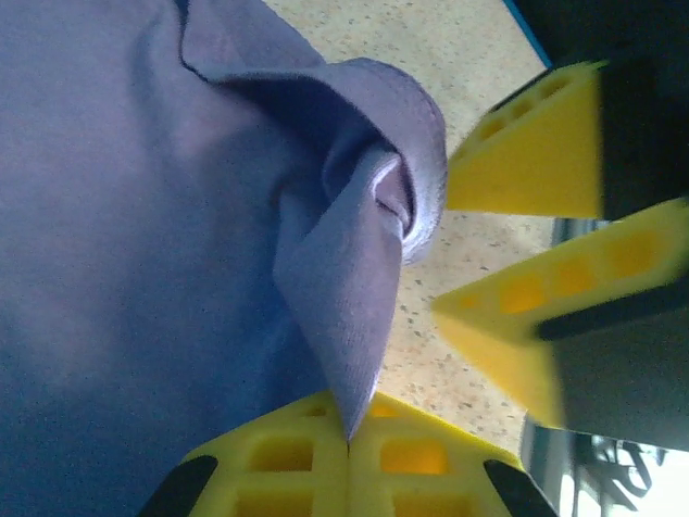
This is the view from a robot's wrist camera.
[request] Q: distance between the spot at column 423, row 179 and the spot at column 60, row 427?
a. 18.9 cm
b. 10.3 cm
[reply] b
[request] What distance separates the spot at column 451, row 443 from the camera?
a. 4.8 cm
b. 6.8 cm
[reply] b
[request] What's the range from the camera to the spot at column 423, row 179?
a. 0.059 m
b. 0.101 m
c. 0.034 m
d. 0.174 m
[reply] b
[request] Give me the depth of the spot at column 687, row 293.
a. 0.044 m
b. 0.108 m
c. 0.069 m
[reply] c
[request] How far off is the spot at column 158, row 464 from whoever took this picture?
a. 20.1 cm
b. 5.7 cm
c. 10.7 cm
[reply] c
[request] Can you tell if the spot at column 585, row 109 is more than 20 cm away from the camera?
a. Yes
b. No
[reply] b
